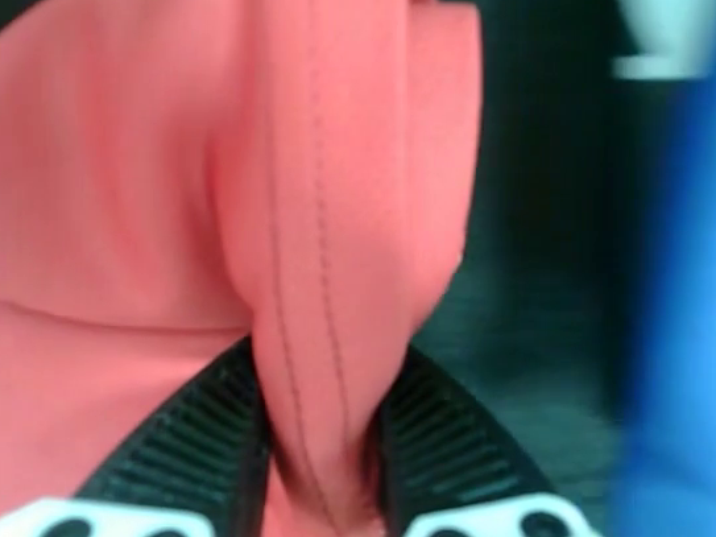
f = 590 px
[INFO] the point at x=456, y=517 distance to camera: 78 millimetres
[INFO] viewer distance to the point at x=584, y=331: 131 millimetres
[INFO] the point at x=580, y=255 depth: 125 millimetres
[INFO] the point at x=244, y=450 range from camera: 95 millimetres
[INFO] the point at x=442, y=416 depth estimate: 100 millimetres
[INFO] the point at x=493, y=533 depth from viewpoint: 75 millimetres
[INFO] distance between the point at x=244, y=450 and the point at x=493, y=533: 40 millimetres
